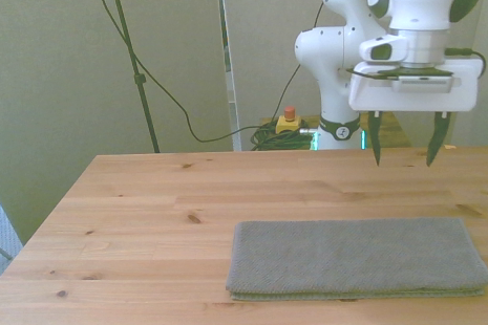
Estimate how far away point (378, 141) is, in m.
0.687
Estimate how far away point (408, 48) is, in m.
0.592
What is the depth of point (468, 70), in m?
0.618
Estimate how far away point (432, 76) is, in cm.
62.7
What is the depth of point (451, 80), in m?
0.629
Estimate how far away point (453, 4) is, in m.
0.647
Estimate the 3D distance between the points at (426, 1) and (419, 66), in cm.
9.1
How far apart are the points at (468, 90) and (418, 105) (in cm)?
7.7
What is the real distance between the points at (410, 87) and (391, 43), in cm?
7.9
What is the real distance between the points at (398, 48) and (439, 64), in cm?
7.6
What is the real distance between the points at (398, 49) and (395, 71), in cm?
3.7
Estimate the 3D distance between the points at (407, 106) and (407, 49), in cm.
9.4
